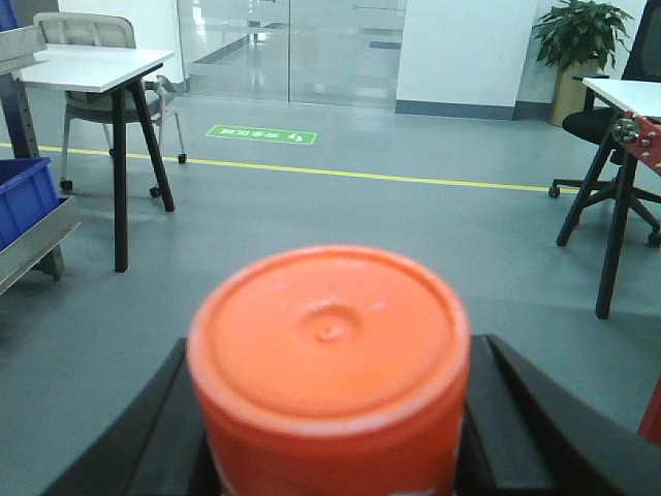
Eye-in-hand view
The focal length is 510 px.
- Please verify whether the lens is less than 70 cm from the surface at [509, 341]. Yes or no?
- No.
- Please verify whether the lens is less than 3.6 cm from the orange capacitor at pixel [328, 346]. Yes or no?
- No.
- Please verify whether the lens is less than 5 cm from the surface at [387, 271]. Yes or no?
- No.
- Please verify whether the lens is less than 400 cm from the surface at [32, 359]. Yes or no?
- Yes.
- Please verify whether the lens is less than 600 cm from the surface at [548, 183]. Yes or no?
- Yes.
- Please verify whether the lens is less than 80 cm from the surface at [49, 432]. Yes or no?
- No.
